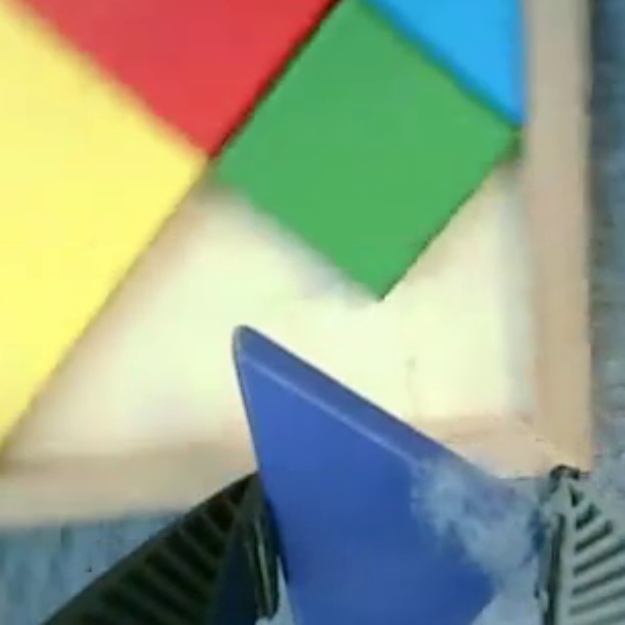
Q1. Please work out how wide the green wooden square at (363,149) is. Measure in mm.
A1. roughly 35 millimeters

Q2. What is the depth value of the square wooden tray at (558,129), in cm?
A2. roughly 14.5 centimeters

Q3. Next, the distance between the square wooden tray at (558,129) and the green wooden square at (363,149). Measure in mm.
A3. roughly 31 millimeters

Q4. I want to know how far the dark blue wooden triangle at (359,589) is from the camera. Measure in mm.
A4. roughly 120 millimeters

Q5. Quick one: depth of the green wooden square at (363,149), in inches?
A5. roughly 5.8 inches

